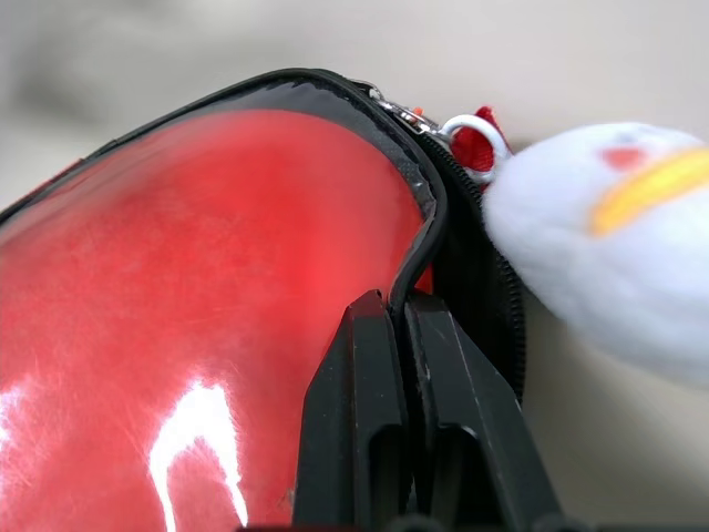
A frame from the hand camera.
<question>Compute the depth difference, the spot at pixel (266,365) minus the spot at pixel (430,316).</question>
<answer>The gap is 24 millimetres.</answer>
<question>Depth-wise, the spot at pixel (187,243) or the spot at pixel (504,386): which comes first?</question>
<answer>The spot at pixel (504,386) is closest.</answer>
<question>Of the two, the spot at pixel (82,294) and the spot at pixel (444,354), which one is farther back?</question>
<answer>My answer is the spot at pixel (82,294).</answer>
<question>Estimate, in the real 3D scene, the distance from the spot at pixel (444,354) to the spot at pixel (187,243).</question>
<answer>Roughly 85 millimetres.</answer>
